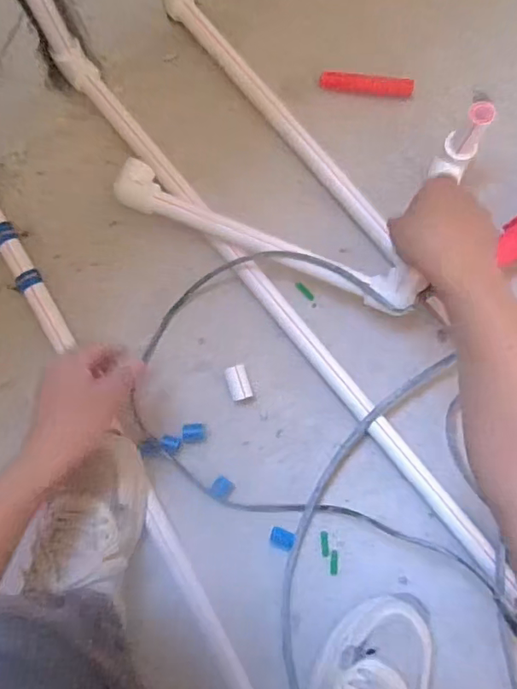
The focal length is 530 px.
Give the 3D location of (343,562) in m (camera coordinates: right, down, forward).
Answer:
(0.098, 0.251, 0.610)

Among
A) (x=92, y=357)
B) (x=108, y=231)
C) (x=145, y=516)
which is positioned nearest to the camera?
(x=92, y=357)

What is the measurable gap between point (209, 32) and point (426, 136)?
0.296 m

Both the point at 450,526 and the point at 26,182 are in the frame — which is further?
the point at 26,182

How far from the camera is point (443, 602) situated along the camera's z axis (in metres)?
0.602

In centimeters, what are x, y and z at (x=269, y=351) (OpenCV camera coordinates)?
(1.3, 0.9, 62.5)

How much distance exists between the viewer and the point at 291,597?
60.9 cm

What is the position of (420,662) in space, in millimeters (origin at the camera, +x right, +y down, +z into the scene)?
(171, 337, 560)

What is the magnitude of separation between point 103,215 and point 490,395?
0.502 meters

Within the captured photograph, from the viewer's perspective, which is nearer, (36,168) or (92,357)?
(92,357)

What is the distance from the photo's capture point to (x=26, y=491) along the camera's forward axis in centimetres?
44.8

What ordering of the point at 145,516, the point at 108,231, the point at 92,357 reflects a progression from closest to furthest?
the point at 92,357
the point at 145,516
the point at 108,231

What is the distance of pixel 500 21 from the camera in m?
0.689

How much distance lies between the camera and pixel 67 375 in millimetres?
482

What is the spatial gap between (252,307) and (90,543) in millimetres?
305

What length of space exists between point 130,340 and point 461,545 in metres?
0.440

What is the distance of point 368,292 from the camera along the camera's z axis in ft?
1.908

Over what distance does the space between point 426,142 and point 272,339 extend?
0.996ft

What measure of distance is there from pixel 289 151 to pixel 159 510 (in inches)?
17.80

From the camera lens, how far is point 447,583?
602 millimetres

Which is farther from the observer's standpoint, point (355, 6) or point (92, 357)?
point (355, 6)

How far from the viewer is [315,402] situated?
619 mm

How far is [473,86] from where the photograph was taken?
26.52 inches
